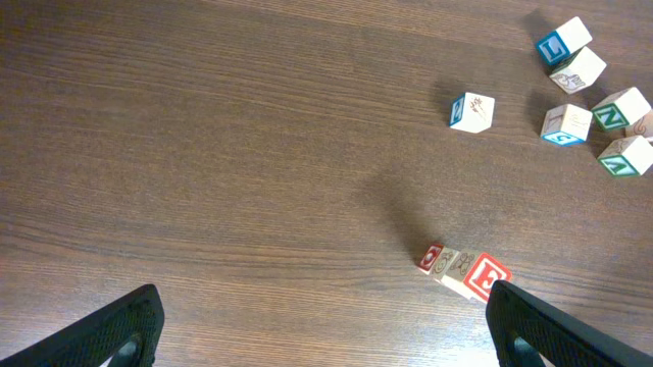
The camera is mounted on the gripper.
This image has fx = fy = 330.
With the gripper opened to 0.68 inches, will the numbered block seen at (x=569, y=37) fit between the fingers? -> no
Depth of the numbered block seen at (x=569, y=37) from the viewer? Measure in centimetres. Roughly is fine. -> 34 centimetres
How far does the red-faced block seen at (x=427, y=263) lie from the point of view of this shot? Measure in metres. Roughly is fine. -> 0.32 metres
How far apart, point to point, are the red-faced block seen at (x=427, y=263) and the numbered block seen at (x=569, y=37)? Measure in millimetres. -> 278 millimetres
